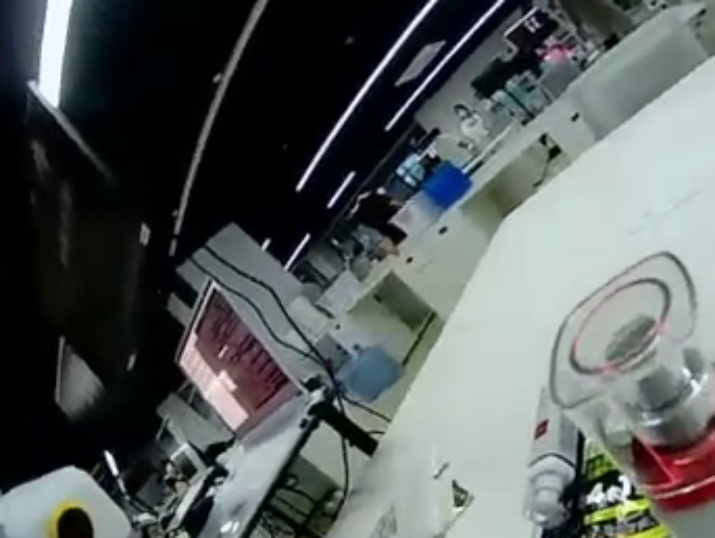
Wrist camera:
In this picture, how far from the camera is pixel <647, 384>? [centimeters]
~7 cm

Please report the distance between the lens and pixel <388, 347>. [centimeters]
~387 cm

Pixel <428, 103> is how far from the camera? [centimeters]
~544 cm

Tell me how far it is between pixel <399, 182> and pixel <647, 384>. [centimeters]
~562 cm

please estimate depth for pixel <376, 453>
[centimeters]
~63 cm

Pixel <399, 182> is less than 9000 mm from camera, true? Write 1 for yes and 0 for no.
1

